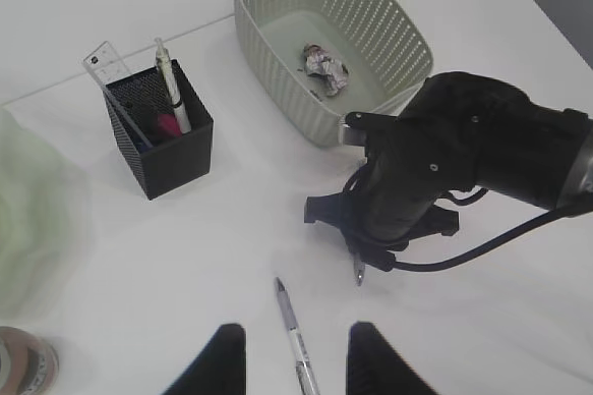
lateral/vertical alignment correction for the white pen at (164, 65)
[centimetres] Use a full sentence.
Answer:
Aiming the tool tip at the white pen at (164, 65) without moving forward requires 11.4 centimetres to the left and 4.7 centimetres up.
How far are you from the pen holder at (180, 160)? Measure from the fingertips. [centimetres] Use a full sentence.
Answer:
The distance from the fingertips to the pen holder is 38.3 centimetres.
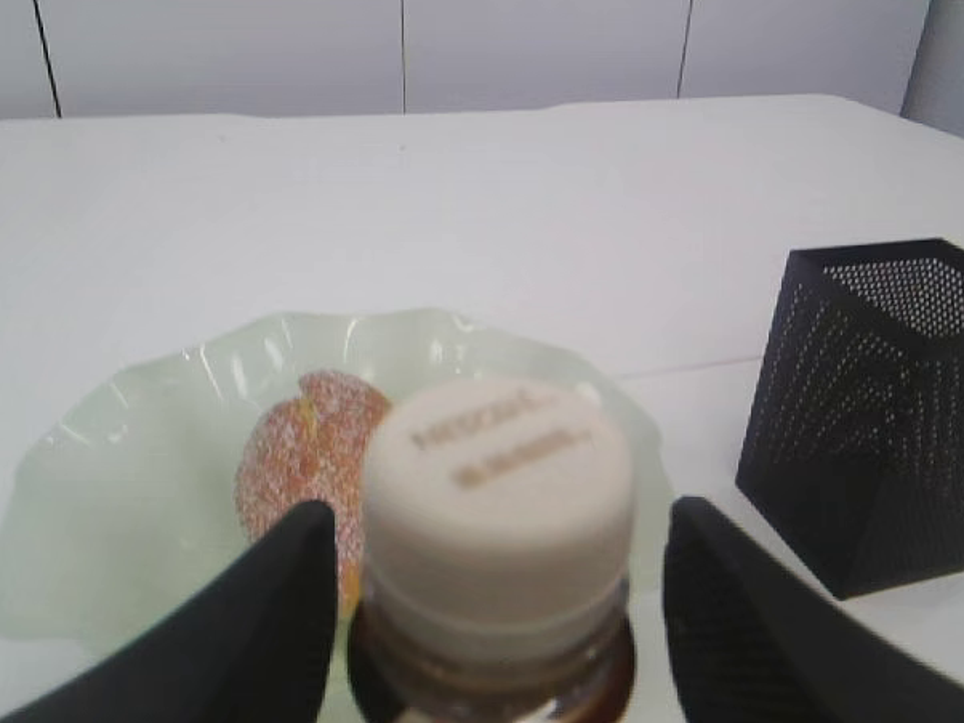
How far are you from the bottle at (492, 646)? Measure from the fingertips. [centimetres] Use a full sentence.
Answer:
The distance from the fingertips to the bottle at (492, 646) is 3.5 centimetres.
